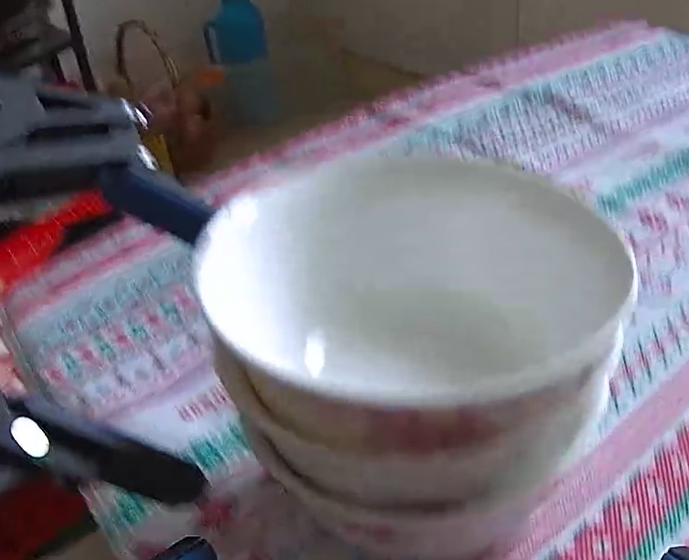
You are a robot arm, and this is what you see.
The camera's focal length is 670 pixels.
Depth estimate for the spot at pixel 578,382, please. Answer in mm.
139 millimeters from the camera.
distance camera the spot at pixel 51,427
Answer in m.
About 0.152 meters from the camera.
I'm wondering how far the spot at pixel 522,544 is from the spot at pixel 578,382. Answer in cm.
They're about 8.3 centimeters apart.
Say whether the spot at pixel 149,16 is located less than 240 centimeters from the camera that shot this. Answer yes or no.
yes
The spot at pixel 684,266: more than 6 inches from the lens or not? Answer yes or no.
yes
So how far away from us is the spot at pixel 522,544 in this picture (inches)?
I'd say 7.7 inches.
